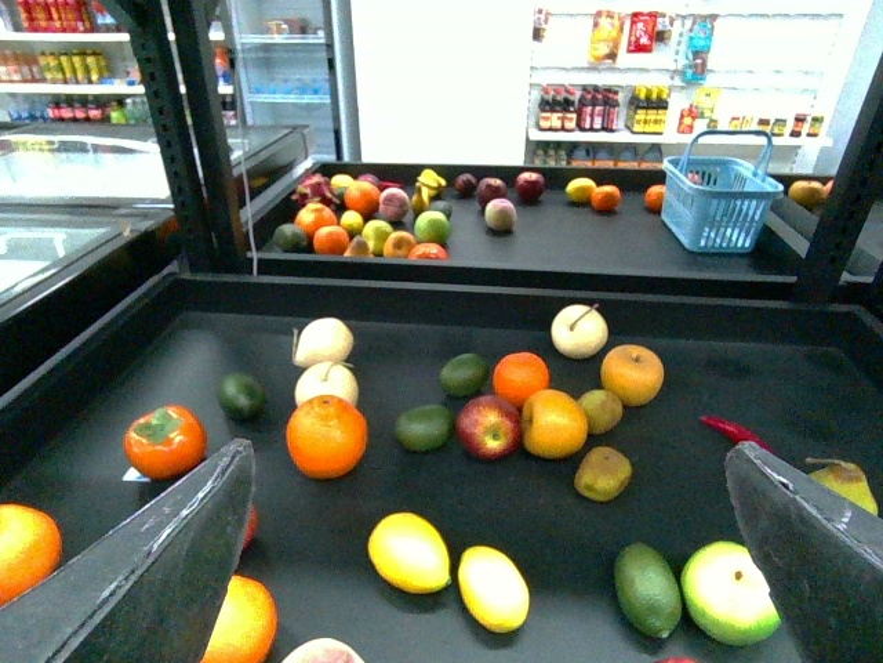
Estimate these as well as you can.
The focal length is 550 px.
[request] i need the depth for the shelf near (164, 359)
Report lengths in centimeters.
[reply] ~90.9 centimeters.
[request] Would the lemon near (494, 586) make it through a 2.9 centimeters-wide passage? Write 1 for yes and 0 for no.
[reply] 0
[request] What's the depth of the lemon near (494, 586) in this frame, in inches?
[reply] ~19.9 inches.
